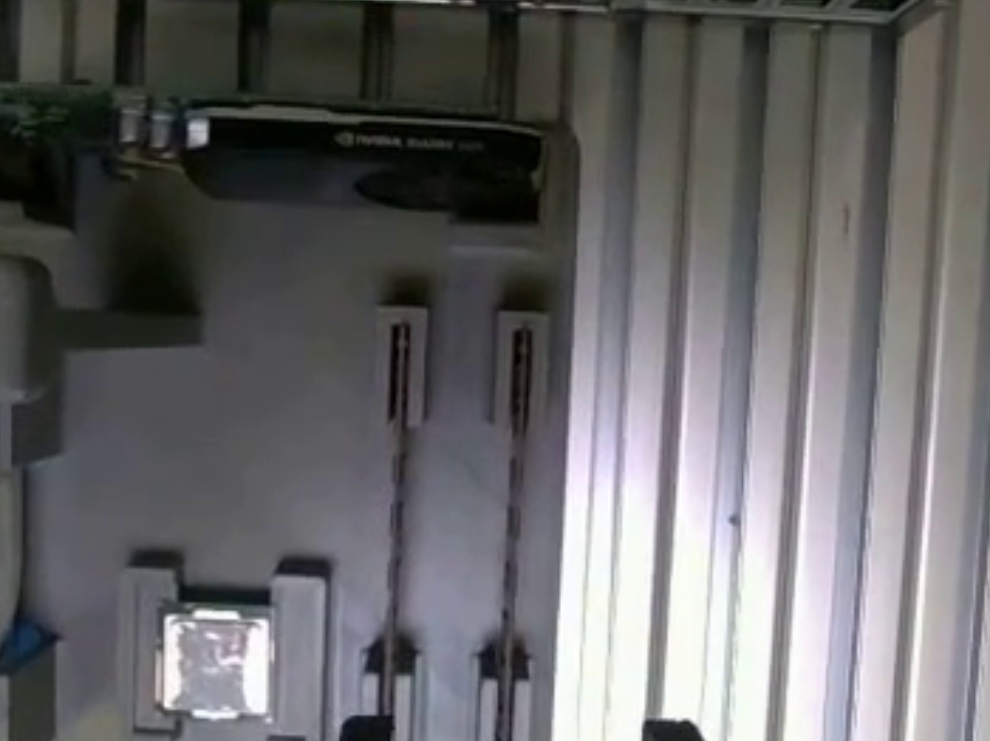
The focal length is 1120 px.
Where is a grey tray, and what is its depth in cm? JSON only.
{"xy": [272, 394], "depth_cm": 35.0}
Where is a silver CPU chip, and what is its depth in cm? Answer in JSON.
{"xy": [219, 666], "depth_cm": 34.7}
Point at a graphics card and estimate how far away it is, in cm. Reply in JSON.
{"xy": [343, 154], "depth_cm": 27.4}
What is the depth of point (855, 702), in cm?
36.2
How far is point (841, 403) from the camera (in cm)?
35.4
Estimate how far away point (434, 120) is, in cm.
27.3
